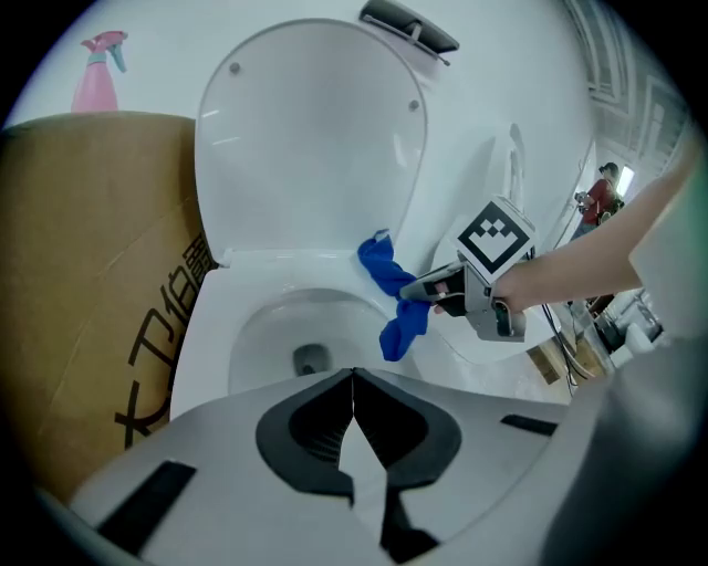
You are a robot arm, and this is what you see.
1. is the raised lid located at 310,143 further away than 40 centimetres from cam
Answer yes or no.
no
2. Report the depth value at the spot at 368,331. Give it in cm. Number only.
34.9
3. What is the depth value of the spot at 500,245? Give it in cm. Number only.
12.6
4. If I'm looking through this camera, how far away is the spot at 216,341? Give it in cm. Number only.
16.8
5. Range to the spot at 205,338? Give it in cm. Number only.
16.3
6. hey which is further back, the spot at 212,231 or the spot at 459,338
spot at 459,338
